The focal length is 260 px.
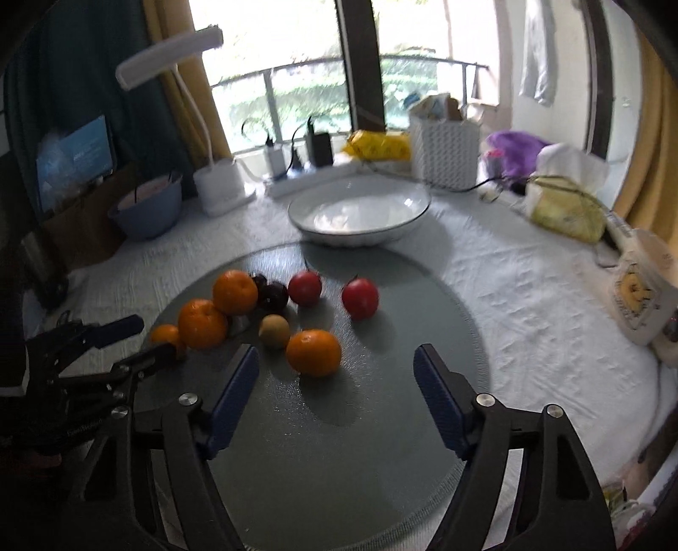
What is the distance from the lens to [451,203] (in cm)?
33.7

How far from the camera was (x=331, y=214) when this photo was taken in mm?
341

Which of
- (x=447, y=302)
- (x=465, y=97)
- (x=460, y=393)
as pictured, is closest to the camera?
(x=460, y=393)

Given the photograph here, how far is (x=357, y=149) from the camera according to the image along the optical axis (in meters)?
0.441

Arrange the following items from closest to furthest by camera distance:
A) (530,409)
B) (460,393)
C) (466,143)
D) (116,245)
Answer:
(460,393), (530,409), (466,143), (116,245)

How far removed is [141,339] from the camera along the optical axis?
0.219 metres

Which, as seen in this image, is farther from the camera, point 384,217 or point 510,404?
point 384,217

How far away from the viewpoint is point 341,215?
1.100 feet

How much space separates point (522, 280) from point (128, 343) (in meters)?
0.422

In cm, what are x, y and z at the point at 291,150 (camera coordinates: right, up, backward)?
(-8.1, 23.1, -43.3)

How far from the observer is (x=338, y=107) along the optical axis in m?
1.648

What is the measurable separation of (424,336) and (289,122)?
1.944 metres

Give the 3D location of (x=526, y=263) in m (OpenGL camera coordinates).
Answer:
(0.206, 0.015, -0.227)

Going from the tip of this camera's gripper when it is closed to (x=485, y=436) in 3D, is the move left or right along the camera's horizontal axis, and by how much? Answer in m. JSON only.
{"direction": "right", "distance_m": 0.040}

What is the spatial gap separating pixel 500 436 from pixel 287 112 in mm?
2036

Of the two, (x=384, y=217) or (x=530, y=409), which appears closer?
(x=530, y=409)

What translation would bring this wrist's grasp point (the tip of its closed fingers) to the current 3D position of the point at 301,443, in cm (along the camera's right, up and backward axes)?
(-2.3, -6.8, -1.0)

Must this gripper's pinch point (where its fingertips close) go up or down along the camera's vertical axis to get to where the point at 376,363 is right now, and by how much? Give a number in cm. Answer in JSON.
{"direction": "down", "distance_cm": 2.5}

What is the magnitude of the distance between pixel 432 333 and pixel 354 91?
486 millimetres

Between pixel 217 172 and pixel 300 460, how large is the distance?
0.456m

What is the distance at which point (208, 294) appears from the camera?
25.8cm

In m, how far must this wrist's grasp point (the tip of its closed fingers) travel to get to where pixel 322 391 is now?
0.056

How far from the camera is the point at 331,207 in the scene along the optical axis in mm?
355

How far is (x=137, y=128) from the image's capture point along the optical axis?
389 mm

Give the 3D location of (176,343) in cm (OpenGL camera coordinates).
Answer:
(-13.3, -5.5, -18.4)

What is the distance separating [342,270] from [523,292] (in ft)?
0.596

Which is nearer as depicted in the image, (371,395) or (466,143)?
(371,395)
